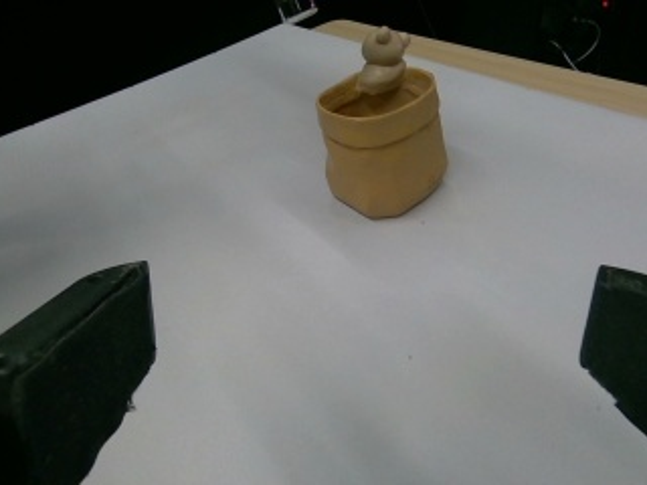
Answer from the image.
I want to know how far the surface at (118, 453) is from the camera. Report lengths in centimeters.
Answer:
20.8 cm
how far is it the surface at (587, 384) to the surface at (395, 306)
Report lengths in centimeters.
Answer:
9.7 cm
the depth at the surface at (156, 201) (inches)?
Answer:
14.1 in
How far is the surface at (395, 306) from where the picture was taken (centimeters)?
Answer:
24.4 cm
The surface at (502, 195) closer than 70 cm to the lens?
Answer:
yes
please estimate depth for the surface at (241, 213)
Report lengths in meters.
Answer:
0.328 m
